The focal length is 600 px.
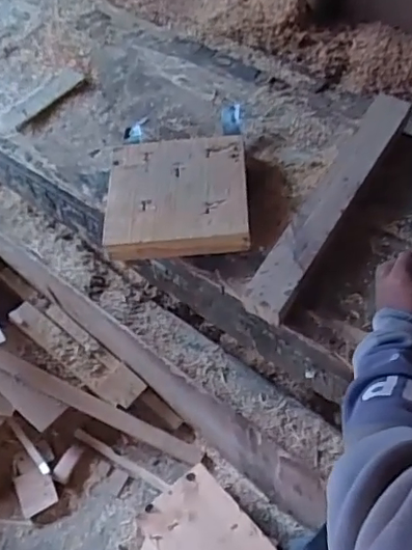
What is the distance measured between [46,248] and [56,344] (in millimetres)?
241

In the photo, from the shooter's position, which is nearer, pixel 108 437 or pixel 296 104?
pixel 296 104

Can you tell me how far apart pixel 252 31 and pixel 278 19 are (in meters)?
0.066

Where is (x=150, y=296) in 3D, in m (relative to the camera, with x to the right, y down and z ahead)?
(-0.119, 0.049, 1.308)

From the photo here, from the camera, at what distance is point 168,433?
4.663ft

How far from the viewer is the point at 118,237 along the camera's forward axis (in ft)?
2.805

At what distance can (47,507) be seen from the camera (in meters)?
1.357

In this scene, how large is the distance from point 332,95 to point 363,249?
392 millimetres

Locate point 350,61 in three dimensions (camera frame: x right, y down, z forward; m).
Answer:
(0.333, -0.485, 1.413)

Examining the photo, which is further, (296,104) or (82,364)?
(82,364)

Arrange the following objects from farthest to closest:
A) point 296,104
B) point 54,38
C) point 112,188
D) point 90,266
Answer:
1. point 90,266
2. point 54,38
3. point 296,104
4. point 112,188

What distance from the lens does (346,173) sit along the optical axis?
893 mm

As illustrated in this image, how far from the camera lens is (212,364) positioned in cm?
117.7

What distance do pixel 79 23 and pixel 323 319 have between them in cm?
80.7

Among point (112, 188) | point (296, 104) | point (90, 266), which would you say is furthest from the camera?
point (90, 266)

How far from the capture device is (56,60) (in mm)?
1141

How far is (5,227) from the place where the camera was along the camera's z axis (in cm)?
145.1

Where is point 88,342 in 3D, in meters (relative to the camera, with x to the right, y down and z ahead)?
(-0.286, 0.169, 1.466)

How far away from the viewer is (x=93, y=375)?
145.2cm

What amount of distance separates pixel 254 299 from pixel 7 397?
2.885 ft

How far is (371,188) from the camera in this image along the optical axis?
2.864ft

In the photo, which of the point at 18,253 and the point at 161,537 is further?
the point at 18,253

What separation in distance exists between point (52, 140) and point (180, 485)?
777mm
